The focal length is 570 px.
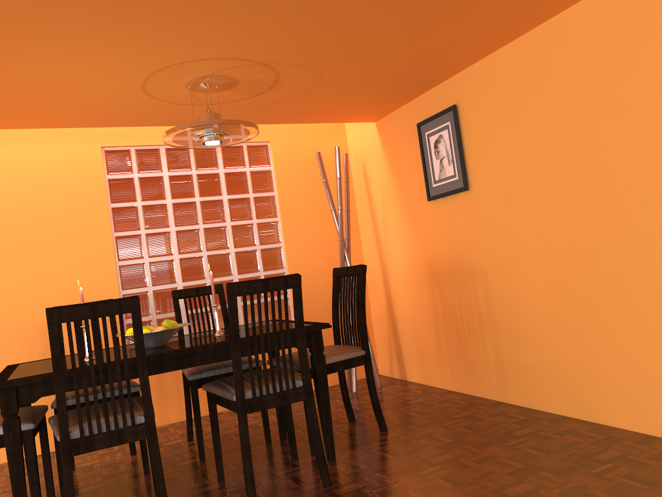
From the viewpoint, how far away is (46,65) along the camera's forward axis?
2180 millimetres

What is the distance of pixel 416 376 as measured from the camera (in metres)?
3.67

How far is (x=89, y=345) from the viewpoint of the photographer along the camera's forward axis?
184cm

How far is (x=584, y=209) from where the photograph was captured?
236cm

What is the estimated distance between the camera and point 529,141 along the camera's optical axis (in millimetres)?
2594

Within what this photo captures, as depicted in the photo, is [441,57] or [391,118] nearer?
[441,57]

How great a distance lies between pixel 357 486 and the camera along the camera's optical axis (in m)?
2.09

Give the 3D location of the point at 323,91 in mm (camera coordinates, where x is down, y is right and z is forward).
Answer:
(-813, -39, 2975)

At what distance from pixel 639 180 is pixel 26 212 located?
309 cm

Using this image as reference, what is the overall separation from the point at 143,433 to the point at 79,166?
6.71ft

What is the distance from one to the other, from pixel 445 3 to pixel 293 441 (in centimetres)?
187

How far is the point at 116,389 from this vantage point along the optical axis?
2531 millimetres

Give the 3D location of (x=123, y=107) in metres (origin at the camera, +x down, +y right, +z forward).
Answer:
(-0.69, -1.01, 2.80)

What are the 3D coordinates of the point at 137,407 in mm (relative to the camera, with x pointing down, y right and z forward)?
(553, -674, 1996)

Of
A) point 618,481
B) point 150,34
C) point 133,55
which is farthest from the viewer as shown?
point 133,55

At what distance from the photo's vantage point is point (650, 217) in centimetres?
210

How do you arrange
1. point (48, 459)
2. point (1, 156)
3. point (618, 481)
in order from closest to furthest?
point (618, 481) < point (48, 459) < point (1, 156)

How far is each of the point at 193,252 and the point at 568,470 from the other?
249 cm

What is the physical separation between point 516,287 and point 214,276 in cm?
188

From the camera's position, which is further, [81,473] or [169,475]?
[81,473]

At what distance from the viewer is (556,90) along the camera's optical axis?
7.95 feet

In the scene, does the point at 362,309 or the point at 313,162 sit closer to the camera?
the point at 362,309

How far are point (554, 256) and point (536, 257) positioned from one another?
0.10 metres
